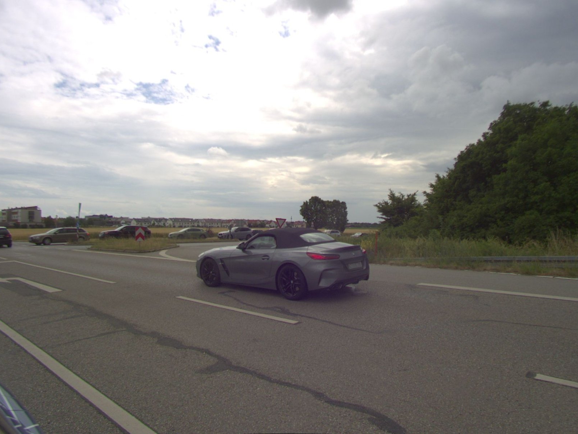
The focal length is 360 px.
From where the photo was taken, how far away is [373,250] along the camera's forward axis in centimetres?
577

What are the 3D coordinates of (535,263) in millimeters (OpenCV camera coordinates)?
(6847, 1253, 10037)

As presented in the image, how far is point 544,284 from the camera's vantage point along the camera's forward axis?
26.0ft

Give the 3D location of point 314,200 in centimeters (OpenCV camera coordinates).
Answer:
(537, -339, 7432)

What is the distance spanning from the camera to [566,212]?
17945 millimetres

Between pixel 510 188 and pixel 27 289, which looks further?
pixel 510 188

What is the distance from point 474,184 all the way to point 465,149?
2.40 metres

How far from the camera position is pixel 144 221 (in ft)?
65.3

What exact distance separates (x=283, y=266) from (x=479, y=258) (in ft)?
25.0

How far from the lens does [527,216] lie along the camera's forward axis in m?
19.2

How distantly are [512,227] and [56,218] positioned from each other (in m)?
41.5

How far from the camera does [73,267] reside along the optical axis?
13517 mm

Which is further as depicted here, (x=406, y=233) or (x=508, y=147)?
(x=406, y=233)

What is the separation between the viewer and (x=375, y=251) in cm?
571

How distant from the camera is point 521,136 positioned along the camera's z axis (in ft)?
66.4

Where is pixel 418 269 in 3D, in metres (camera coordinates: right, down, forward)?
(2.25, 0.90, 6.28)

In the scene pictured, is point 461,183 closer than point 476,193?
No

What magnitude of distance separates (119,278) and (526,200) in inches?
774

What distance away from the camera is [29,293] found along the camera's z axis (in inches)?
327

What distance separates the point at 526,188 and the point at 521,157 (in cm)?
172

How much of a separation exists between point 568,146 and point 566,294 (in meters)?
16.0

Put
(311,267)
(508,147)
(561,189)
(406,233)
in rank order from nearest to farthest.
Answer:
(311,267) < (561,189) < (508,147) < (406,233)

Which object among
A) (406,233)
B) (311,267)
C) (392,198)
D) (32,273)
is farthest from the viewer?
(392,198)
